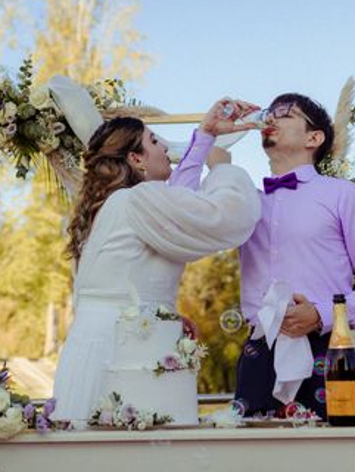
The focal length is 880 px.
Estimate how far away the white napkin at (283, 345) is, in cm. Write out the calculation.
Opposite edges: (266, 290), (299, 389)
Physical size ≈ 28.7 cm
Size in pixels = √((299 - 266)² + (389 - 290)²) = 104 px
Depth = focal length · physical size / size in pixels = 880 · 28.7 / 104 = 242.8 cm
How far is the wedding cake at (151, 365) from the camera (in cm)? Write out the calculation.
Opposite edges: (157, 307), (157, 420)
Physical size ≈ 27.5 cm
Size in pixels = 420 - 307 = 113 px
Depth = focal length · physical size / size in pixels = 880 · 27.5 / 113 = 214.2 cm
